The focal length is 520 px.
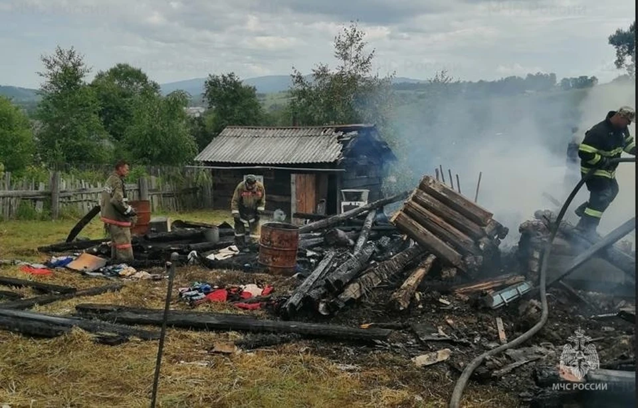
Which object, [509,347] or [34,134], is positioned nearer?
[509,347]

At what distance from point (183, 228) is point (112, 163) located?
15.5 meters

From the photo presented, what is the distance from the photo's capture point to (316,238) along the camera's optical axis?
11.2 meters

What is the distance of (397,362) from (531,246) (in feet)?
10.8

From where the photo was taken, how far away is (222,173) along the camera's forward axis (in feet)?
71.5

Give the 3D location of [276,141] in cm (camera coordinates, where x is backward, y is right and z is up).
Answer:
(-2170, -175, 257)

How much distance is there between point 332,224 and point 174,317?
17.8 feet

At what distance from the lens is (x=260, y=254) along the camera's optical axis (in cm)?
938

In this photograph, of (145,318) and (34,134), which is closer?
(145,318)

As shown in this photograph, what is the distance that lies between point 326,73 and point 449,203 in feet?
71.8

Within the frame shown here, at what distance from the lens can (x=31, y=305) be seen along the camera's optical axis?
7191 millimetres

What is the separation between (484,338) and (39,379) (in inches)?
184

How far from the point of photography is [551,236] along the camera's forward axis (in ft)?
22.1

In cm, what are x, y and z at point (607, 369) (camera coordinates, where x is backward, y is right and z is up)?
(-430, 237, -136)

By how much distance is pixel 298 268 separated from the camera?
9.47 metres

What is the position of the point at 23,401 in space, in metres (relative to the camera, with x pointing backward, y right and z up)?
(-4.50, -2.54, -1.70)

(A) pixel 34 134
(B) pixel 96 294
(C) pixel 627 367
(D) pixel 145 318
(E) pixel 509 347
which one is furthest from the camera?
(A) pixel 34 134

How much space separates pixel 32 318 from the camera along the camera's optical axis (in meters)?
6.18

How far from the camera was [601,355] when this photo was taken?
4977 mm

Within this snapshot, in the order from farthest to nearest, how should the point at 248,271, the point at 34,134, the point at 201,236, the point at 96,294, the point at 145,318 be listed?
1. the point at 34,134
2. the point at 201,236
3. the point at 248,271
4. the point at 96,294
5. the point at 145,318

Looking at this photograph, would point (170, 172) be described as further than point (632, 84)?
Yes

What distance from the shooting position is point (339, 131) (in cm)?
2092

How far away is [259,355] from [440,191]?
13.6 feet
